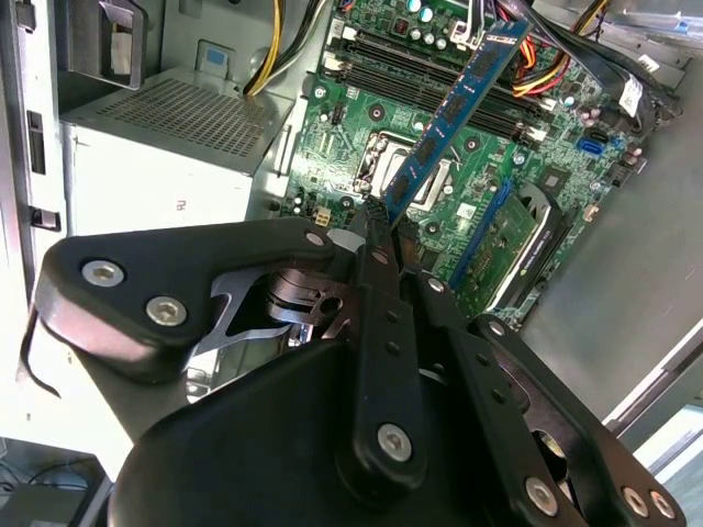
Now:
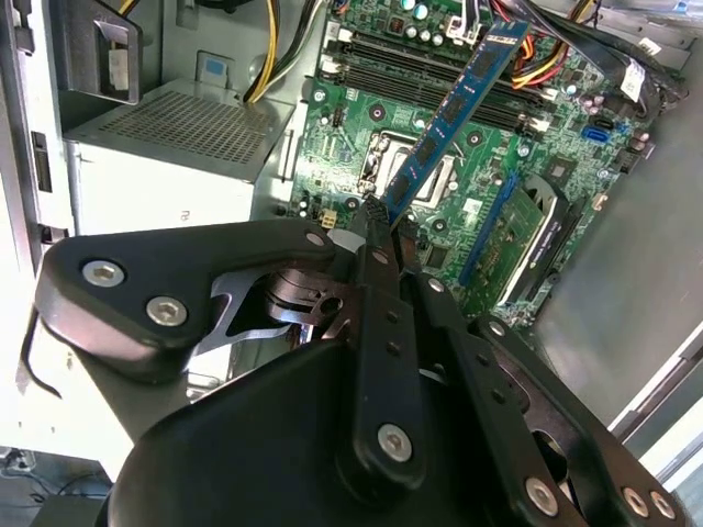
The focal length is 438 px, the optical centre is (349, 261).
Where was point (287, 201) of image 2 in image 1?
[281, 196]
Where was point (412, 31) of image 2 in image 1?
[416, 33]
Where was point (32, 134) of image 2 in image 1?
[28, 113]
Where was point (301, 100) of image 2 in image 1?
[301, 96]
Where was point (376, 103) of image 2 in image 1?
[375, 103]
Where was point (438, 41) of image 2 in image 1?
[442, 45]
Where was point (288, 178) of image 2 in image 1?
[284, 173]
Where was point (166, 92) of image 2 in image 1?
[165, 79]
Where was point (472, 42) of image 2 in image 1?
[475, 48]
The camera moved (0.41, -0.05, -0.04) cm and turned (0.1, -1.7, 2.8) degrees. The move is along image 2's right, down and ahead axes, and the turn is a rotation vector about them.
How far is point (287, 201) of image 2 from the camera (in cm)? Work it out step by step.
In image 1: (281, 196)
Lens distortion: small
Corrected for the turn = (281, 196) rotated by (-0.1, 1.7, -2.8) degrees = (291, 200)
Parallax in x = 291 − 287 = 4 px, too small to triangulate
Depth by eye ≈ 35.6 cm
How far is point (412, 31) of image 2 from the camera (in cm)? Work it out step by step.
In image 1: (416, 33)
Lens distortion: small
Corrected for the turn = (416, 33) rotated by (-0.1, 1.7, -2.8) degrees = (418, 30)
Parallax in x = 418 − 412 = 6 px, too small to triangulate
Depth by eye ≈ 27.4 cm
